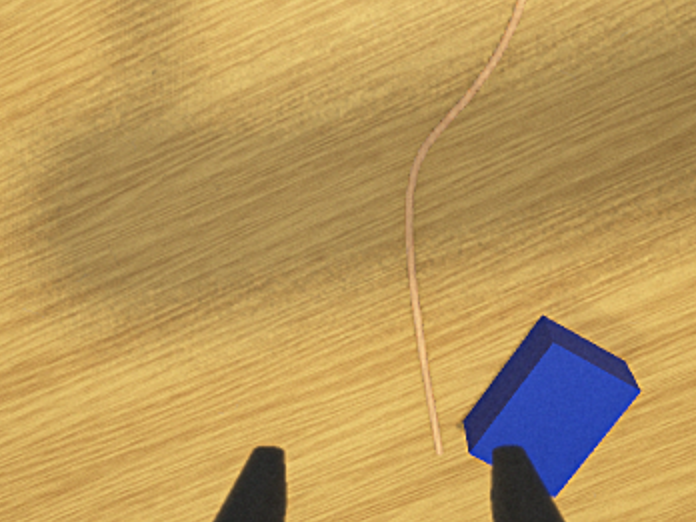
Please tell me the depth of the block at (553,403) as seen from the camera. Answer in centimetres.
approximately 34.3 cm
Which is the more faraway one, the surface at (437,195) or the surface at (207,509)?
the surface at (207,509)
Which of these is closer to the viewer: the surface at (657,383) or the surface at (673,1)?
the surface at (673,1)
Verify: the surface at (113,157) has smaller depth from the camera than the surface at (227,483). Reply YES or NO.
YES
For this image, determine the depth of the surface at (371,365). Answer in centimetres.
approximately 36.3 cm
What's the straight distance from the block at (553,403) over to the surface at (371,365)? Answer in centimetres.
approximately 7.4 cm
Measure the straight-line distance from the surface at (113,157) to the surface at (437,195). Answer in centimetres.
approximately 12.2 cm
